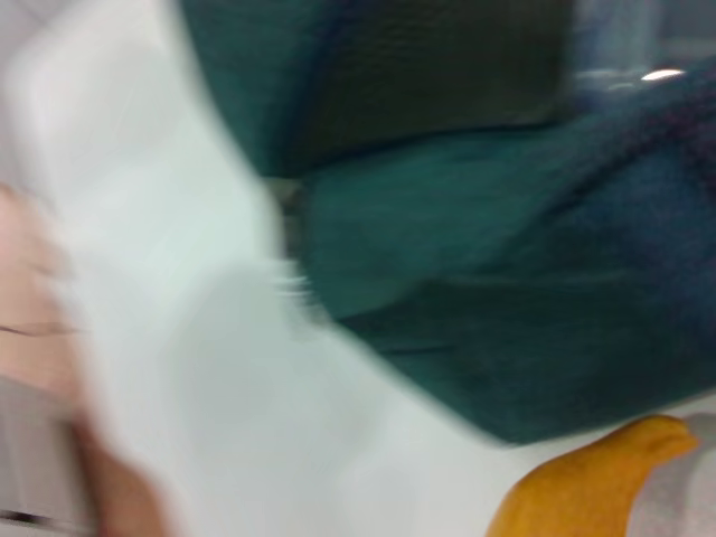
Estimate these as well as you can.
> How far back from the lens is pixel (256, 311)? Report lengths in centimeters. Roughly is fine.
39 centimeters
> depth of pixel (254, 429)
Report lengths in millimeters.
361 millimeters
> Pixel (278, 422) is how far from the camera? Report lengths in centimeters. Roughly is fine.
35 centimeters
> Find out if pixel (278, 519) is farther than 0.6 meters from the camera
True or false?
false
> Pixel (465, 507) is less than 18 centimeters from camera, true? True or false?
false
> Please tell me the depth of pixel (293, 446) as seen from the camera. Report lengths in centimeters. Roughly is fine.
34 centimeters
